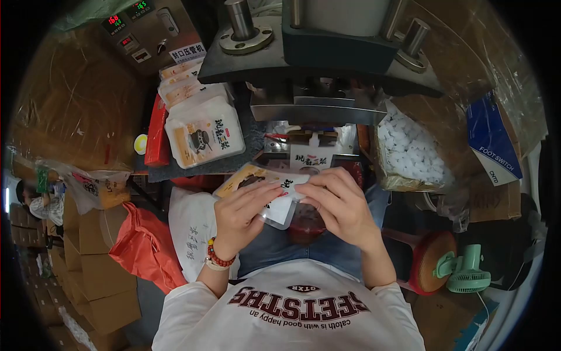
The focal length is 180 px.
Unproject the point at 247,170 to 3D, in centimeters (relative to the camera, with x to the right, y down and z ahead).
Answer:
(-6.1, -2.2, 35.1)

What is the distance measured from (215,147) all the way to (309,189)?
0.897ft

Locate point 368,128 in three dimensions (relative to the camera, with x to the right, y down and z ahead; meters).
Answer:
(0.218, -0.128, 0.387)

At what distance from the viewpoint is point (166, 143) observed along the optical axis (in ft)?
1.291

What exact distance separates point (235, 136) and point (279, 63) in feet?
0.937

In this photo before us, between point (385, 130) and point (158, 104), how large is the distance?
0.599 metres

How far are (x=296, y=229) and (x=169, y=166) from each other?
407 millimetres

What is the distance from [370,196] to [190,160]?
1.775ft

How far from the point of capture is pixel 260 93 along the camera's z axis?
0.232 meters

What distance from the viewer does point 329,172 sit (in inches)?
8.44

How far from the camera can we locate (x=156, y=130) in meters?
0.382

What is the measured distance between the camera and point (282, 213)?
9.66 inches

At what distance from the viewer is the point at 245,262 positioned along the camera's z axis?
0.456 meters

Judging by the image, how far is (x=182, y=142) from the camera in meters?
0.386

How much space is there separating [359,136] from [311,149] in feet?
0.436

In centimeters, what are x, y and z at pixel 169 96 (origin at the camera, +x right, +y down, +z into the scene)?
(-27.9, -21.5, 36.0)

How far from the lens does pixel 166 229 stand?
21.04 inches

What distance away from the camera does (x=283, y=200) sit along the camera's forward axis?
0.250 meters
